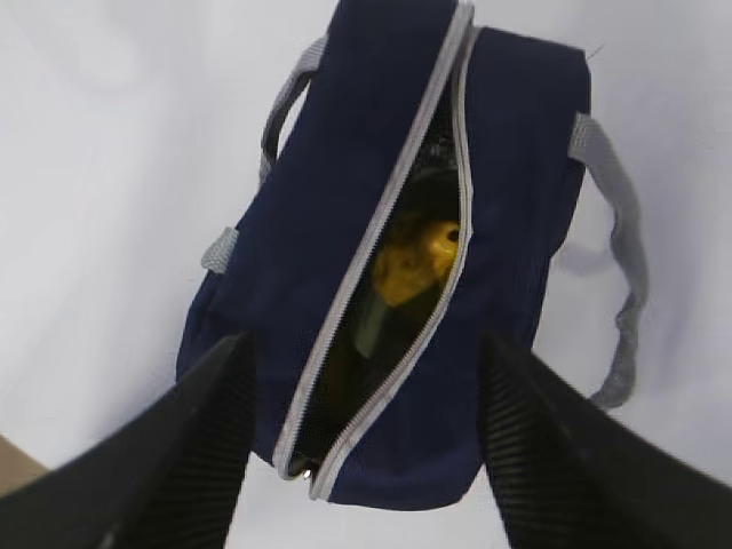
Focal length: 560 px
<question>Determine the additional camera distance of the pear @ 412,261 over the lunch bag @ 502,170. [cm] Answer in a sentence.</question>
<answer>The pear @ 412,261 sits deeper in the scene than the lunch bag @ 502,170, by 7.0 centimeters.</answer>
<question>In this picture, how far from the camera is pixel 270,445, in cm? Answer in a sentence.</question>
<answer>Along the camera's viewing axis, pixel 270,445 is 24.5 centimeters out.</answer>
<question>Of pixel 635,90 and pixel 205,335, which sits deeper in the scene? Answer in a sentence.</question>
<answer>Looking at pixel 635,90 and pixel 205,335, the one further back is pixel 635,90.</answer>
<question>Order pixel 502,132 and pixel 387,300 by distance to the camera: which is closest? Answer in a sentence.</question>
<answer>For pixel 502,132 versus pixel 387,300, closer to the camera is pixel 502,132.</answer>
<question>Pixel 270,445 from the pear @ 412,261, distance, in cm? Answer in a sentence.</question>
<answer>Going straight from pixel 270,445 to the pear @ 412,261 covers 11.9 centimeters.</answer>
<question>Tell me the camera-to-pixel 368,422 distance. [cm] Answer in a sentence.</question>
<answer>The distance from the camera to pixel 368,422 is 23.2 centimeters.</answer>
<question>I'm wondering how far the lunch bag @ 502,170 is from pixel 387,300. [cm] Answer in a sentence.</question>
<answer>Between pixel 387,300 and the lunch bag @ 502,170, the distance is 12.2 centimeters.</answer>
